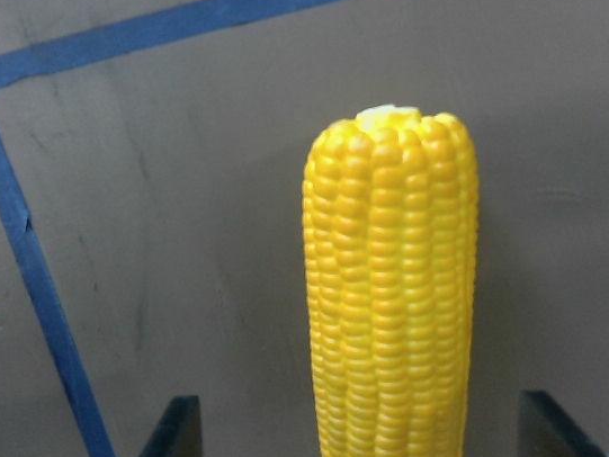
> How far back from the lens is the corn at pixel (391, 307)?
That's 5.3 inches.
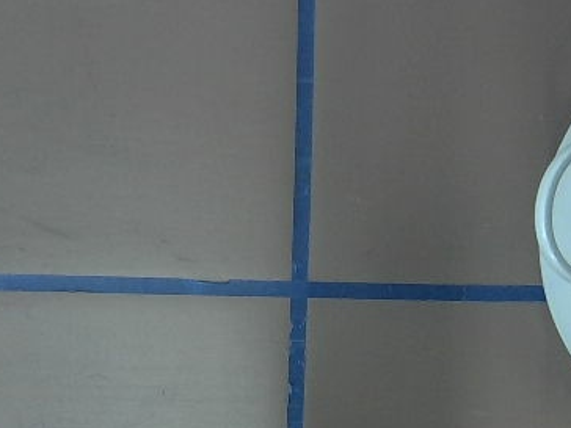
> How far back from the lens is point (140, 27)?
That's 16.8 inches.
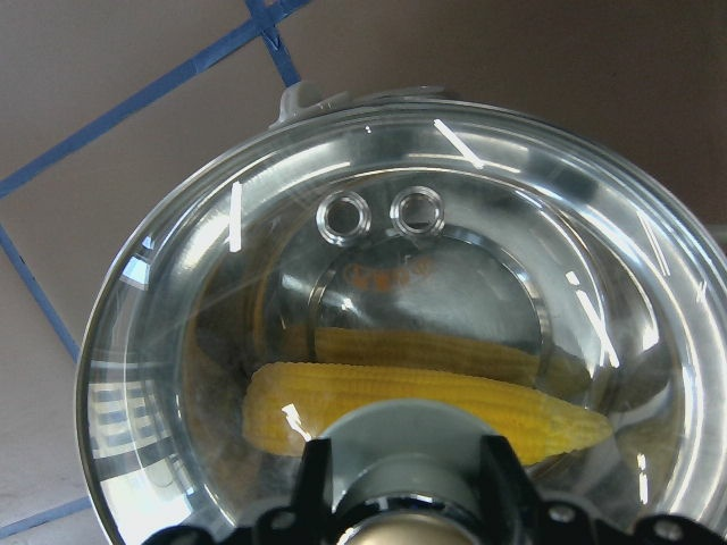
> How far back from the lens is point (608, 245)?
That's 7.5 inches.
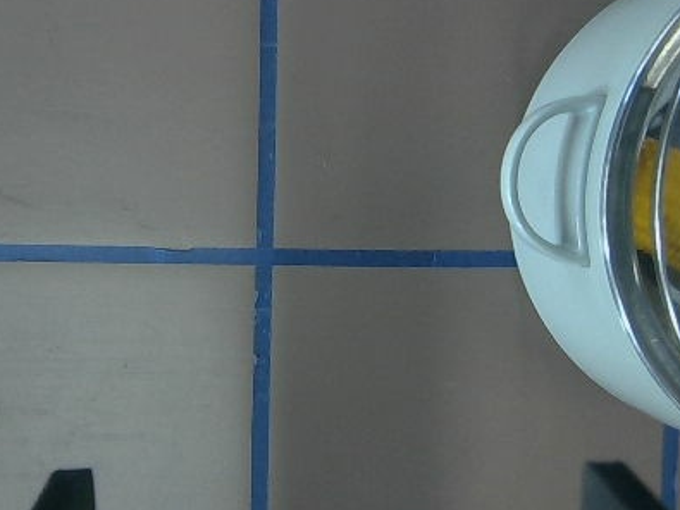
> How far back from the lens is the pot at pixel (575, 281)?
That's 14.4 inches.
